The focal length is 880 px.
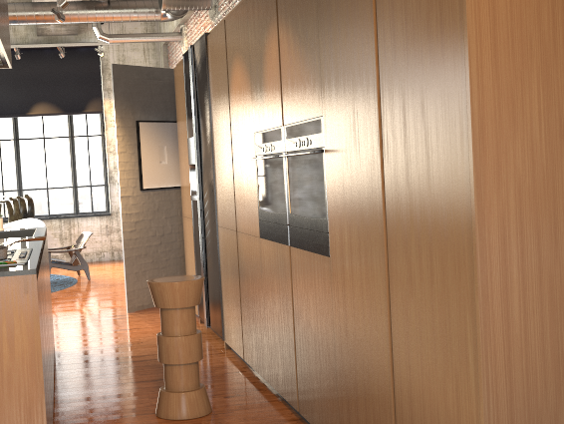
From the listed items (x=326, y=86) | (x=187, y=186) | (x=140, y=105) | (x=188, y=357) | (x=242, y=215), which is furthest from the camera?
(x=140, y=105)

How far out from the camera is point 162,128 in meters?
11.6

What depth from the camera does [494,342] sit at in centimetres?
331

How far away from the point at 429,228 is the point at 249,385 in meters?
3.70

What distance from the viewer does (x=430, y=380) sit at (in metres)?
3.75

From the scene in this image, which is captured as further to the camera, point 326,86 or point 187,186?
point 187,186

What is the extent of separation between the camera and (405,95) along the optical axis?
3.83 m

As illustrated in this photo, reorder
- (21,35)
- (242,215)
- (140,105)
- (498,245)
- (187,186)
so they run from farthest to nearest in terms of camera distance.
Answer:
(21,35) → (140,105) → (187,186) → (242,215) → (498,245)

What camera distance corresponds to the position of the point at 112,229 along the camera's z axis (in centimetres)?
1817

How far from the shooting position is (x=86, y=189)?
18.1 metres

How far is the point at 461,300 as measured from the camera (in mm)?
3420

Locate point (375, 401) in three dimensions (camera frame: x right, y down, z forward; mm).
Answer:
(461, 944, 4439)

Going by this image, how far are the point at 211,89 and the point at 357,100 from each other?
4.07 meters

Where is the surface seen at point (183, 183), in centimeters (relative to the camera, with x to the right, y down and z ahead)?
(-118, -35, 1051)

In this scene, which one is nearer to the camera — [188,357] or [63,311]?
[188,357]

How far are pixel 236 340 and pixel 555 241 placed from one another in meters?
4.88

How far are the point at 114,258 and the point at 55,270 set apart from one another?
5.80 feet

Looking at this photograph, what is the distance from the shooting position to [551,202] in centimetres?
334

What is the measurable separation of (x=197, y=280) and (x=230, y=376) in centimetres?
152

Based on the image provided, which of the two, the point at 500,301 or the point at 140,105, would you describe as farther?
the point at 140,105

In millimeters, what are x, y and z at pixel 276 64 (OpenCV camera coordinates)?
(-39, -981, 5899)

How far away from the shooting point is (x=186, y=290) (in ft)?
20.0

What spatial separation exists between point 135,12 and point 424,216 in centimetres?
1112
